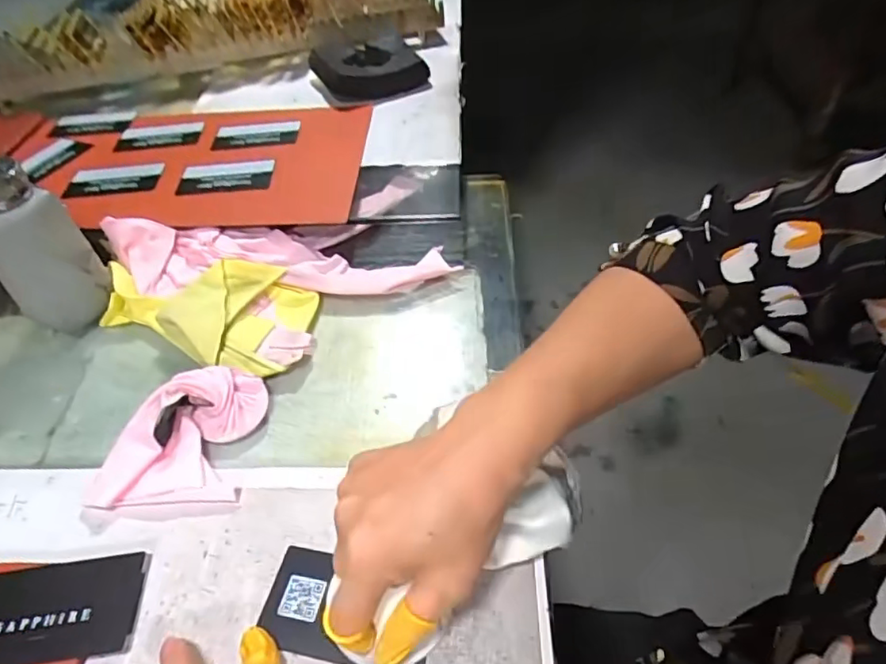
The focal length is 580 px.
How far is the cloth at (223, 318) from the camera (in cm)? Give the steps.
Endpoints: (108, 303), (313, 340)
Actual size ≈ 16.1 cm
Size in pixels = √((313 - 108)² + (340 - 303)²) = 208 px
Depth = focal length · actual size / size in pixels = 580 · 16.1 / 208 = 44.9 cm
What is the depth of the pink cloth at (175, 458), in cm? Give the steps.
Endpoints: (85, 512), (262, 379)
Actual size ≈ 13.8 cm
Size in pixels = √((262 - 85)² + (512 - 379)²) = 221 px
Depth = focal length · actual size / size in pixels = 580 · 13.8 / 221 = 36.2 cm
